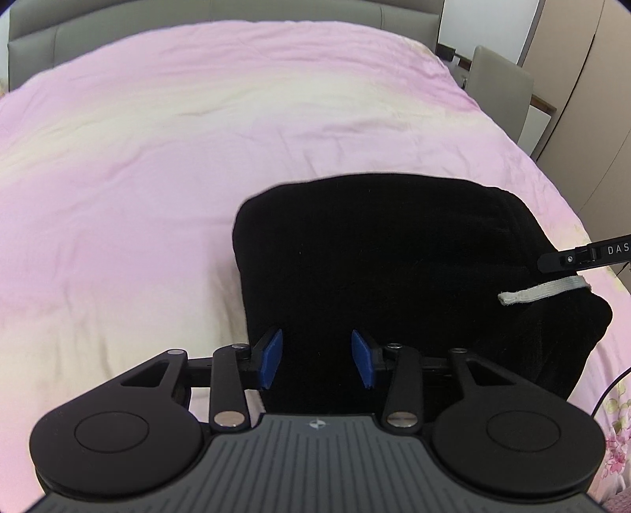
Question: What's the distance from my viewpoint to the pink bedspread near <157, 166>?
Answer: ~32.5 cm.

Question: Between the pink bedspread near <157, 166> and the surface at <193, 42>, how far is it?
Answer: ~47.3 cm.

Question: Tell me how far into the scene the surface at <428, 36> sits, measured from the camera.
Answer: ~89.7 cm.

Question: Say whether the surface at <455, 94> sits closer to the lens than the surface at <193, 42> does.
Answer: Nope.

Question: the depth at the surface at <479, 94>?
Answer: ~87.8 cm.

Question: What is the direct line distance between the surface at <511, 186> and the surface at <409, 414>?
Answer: ~56.1 cm.

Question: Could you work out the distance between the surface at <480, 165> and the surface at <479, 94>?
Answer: ~70.6 cm.

